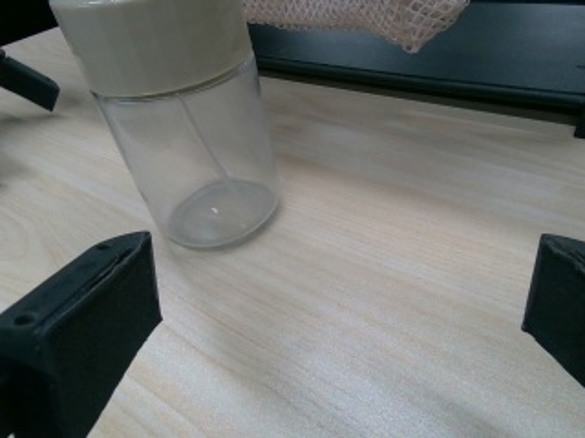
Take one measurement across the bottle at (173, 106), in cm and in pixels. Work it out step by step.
Physical size ≈ 5.8 cm
Opposite edges: (114, 135), (254, 68)
Size in pixels = √((254 - 114)² + (135 - 68)²) = 155 px
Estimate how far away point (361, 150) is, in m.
0.233
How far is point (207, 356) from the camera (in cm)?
14.9
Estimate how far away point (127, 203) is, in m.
0.222
